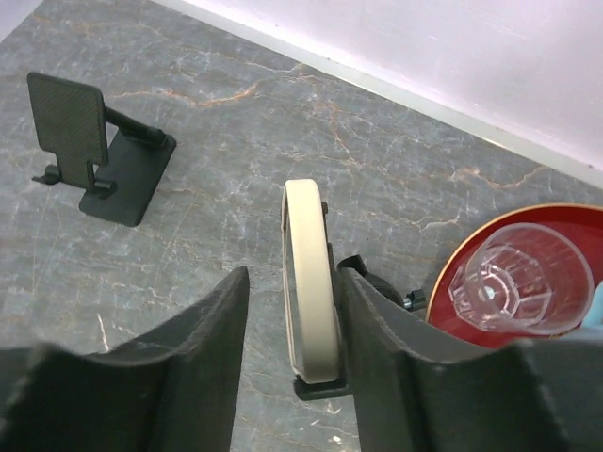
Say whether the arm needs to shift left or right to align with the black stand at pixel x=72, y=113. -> The black stand at pixel x=72, y=113? left.
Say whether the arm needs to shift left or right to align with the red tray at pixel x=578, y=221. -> The red tray at pixel x=578, y=221? right.
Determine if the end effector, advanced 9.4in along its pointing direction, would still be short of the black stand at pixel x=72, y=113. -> no
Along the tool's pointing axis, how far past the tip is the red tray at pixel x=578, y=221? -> Something like 160mm.
